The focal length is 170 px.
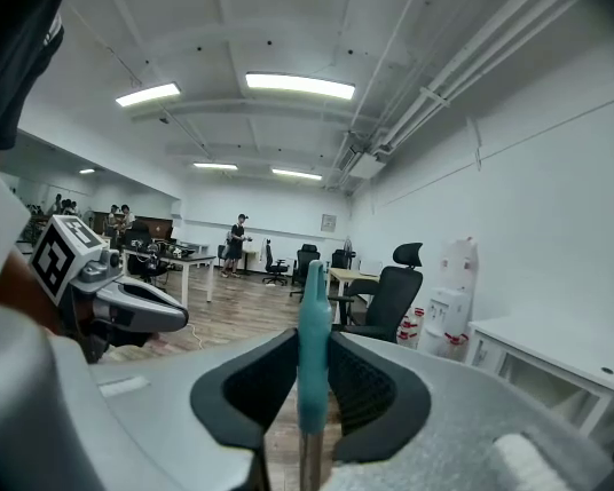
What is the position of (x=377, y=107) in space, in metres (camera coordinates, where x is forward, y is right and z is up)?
(2.282, 1.128, 2.276)

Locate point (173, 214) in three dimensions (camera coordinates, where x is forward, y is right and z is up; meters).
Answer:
(5.150, -4.615, 1.096)

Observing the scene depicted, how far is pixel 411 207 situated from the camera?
92.02 inches

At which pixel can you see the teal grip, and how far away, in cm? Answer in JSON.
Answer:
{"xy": [315, 303], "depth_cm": 9.8}

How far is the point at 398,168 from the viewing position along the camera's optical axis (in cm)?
278.0

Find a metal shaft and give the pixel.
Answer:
[307, 465]

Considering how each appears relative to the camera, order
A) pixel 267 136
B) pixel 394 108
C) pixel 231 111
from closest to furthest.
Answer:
pixel 394 108 < pixel 231 111 < pixel 267 136

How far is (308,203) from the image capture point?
535.1 centimetres

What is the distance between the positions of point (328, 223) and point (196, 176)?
4739 mm

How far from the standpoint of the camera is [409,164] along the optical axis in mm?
2437

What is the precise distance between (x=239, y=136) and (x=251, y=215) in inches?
91.87

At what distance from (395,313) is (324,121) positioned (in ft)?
10.033

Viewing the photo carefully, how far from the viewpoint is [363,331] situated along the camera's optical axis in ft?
2.789

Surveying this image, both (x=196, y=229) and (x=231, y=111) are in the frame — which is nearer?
(x=231, y=111)

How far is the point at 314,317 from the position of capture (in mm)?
97

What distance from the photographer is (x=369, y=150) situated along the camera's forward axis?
9.143ft

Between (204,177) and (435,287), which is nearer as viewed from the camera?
(435,287)

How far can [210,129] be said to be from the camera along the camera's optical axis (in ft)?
11.026

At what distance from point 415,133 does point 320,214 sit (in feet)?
11.454
